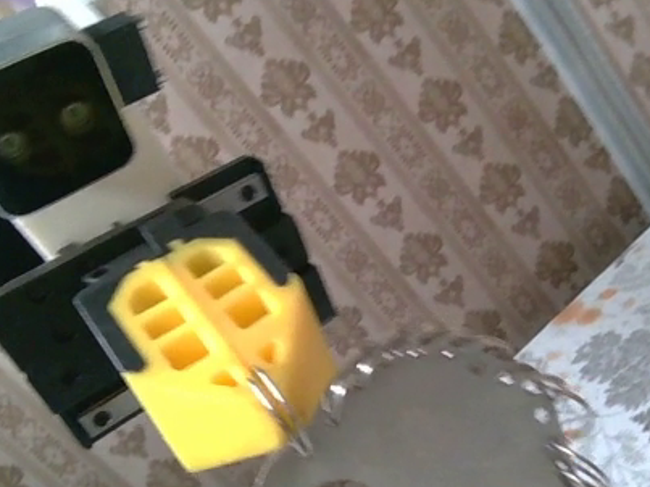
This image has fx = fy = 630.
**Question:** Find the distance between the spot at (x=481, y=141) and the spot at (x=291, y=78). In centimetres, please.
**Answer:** About 25.8 cm

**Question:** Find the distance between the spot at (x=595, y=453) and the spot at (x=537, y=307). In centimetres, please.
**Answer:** About 33.2 cm

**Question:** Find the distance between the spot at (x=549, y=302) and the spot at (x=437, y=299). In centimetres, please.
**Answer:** About 16.8 cm

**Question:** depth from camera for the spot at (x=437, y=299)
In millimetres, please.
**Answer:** About 827 mm

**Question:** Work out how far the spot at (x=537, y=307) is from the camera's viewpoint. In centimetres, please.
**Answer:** About 85.9 cm

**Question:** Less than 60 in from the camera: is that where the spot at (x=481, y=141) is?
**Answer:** Yes

